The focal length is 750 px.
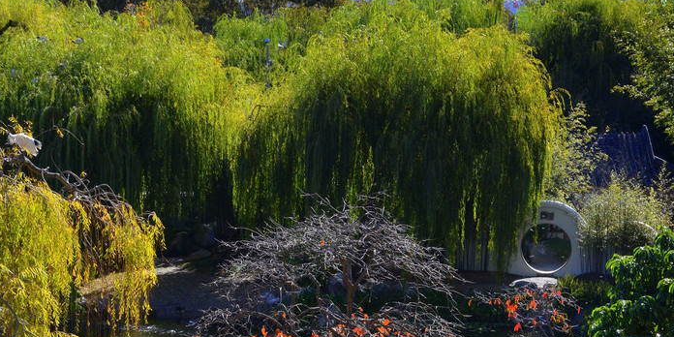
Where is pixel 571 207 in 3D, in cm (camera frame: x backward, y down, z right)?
(-1605, 83, 495)

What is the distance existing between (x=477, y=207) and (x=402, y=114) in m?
2.14

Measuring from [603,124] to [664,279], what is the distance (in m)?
17.7

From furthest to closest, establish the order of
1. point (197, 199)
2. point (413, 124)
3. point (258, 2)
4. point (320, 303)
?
point (258, 2) > point (197, 199) > point (413, 124) > point (320, 303)

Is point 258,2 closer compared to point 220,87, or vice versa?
point 220,87

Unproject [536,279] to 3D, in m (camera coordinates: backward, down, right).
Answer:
(-14.72, 2.15, 3.86)

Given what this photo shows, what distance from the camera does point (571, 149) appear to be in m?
17.0

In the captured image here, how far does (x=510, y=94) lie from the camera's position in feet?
42.4

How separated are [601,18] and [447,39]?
11.2 meters

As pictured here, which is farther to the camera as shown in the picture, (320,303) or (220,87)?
(220,87)

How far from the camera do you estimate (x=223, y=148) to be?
15409 millimetres

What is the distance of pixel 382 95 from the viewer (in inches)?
528

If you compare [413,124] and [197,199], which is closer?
[413,124]

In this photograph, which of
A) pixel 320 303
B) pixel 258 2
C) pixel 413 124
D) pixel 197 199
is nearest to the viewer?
pixel 320 303

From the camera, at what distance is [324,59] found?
44.4 ft

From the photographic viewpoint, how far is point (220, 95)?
15783 millimetres

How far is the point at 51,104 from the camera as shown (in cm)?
1335

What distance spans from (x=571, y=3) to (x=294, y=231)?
17.3 meters

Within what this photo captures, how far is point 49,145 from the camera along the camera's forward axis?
44.0 ft

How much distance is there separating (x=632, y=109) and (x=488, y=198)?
39.5 ft

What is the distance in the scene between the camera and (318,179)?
13.3 m

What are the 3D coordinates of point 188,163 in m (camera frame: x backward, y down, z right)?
(-15.14, -0.11, -3.00)

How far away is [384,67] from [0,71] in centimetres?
703
